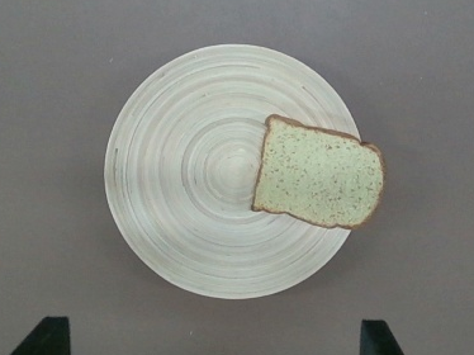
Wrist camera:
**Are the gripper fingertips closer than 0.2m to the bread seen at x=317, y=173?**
no

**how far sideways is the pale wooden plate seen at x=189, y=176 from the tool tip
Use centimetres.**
6cm left

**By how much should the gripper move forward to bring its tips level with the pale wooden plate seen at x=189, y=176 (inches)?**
17in

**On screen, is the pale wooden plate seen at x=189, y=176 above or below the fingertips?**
above

